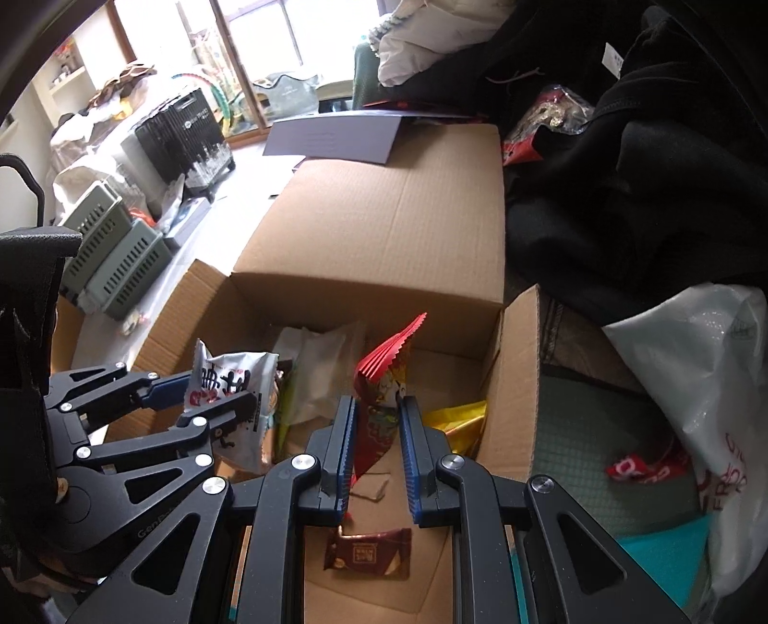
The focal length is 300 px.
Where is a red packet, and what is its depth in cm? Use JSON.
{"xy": [379, 373], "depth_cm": 11.3}
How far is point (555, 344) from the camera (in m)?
0.223
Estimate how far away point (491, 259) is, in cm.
19.4
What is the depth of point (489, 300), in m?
0.183
